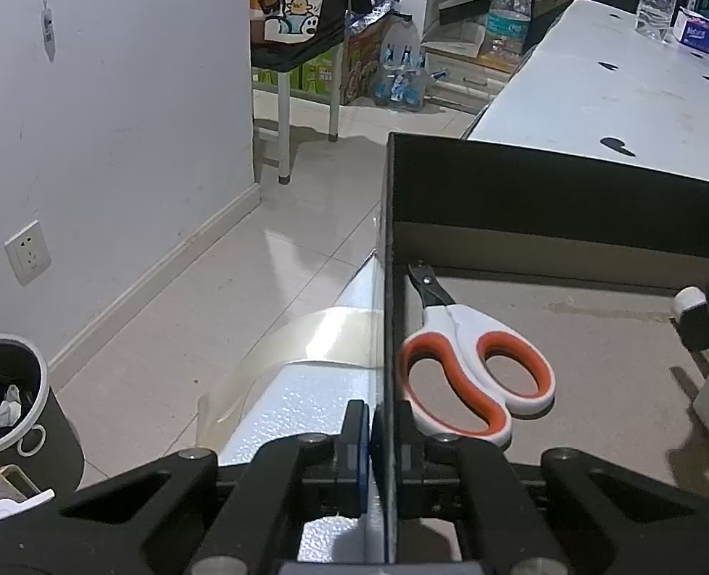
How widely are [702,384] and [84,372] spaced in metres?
1.131

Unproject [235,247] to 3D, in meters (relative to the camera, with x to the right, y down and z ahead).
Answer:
(-0.312, -0.105, 1.402)

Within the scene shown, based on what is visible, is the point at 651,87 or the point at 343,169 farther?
the point at 343,169

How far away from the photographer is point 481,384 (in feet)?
0.631

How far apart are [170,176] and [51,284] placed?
37.3 cm

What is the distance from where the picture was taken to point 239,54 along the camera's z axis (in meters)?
1.219

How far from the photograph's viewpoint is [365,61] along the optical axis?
6.683 feet

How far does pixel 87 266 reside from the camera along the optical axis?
101.6 centimetres

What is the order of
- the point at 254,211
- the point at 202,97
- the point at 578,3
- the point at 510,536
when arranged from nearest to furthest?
the point at 510,536 → the point at 578,3 → the point at 202,97 → the point at 254,211

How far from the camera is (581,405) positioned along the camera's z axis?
197 millimetres

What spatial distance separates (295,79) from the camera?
6.229 ft

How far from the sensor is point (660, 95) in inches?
20.22

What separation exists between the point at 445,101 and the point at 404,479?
7.300 ft

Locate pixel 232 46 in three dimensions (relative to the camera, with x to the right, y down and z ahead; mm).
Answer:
(-296, -573, 1181)

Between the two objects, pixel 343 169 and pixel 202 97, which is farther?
pixel 343 169

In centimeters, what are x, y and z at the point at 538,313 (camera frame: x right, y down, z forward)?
(8.3, 1.2, 23.5)

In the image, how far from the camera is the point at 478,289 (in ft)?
0.794

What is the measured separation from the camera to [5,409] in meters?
0.755

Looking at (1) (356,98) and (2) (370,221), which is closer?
(2) (370,221)

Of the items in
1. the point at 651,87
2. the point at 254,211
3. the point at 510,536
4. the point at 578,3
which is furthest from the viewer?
the point at 254,211

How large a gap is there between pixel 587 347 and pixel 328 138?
1760 mm

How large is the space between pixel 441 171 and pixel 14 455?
793 millimetres

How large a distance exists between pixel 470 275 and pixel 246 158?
1273 millimetres
